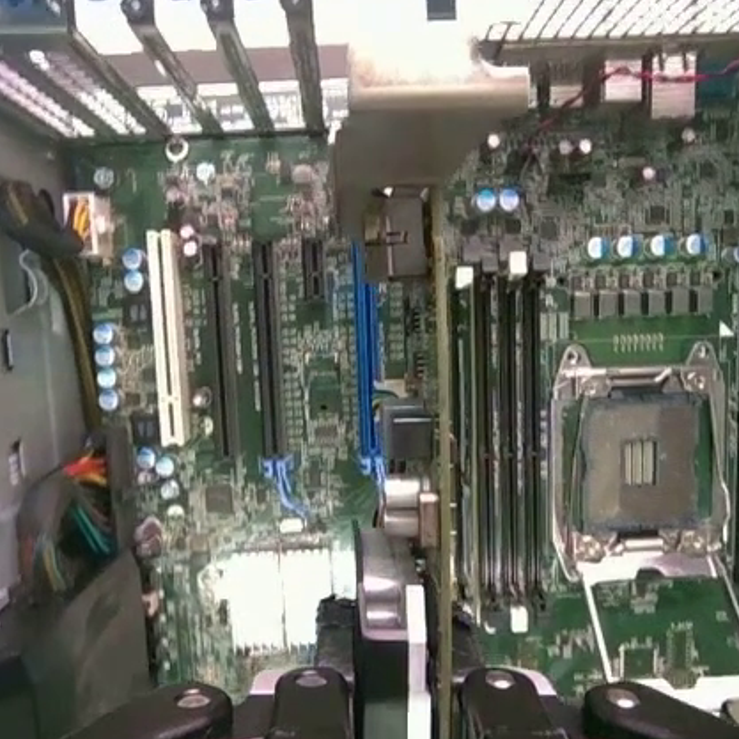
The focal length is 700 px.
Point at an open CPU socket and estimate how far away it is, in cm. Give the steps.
Position in the image: (640, 463)
Edges: (553, 541), (727, 517)
Size in the image = sqrt((727 - 553)^2 + (541 - 517)^2) = 176 px
Real size: about 7.8 cm
Distance from the camera = focal length * real size / size in the image = 700 * 7.8 / 176 = 31.0 cm
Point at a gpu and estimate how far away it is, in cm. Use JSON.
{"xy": [392, 633], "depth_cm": 11.7}
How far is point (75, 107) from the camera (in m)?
0.24
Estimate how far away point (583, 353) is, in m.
0.30
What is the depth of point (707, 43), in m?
0.26
